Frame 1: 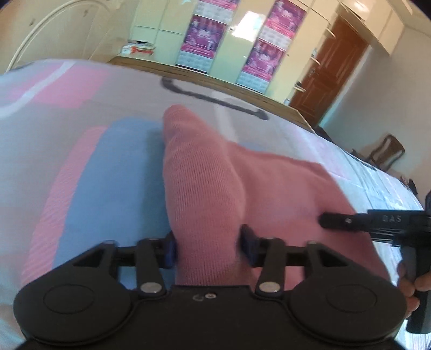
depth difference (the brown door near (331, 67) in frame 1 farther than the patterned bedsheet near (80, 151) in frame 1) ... 2.27m.
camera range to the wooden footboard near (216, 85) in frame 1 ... 1.59m.
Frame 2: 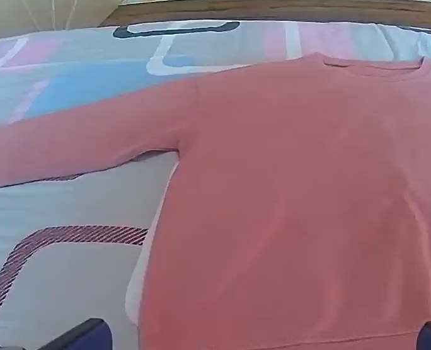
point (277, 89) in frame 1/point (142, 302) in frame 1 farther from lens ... Point (277, 89) in frame 1.
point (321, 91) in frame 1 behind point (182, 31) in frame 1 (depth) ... 1.10m.
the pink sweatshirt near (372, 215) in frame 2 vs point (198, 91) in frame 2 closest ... The pink sweatshirt near (372, 215) in frame 2.
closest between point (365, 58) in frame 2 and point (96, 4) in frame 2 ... Point (365, 58) in frame 2.
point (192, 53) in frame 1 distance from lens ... 1.92m.
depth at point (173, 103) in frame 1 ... 0.33m.
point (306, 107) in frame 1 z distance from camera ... 3.05m.
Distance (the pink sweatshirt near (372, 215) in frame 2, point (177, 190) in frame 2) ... 0.20m.
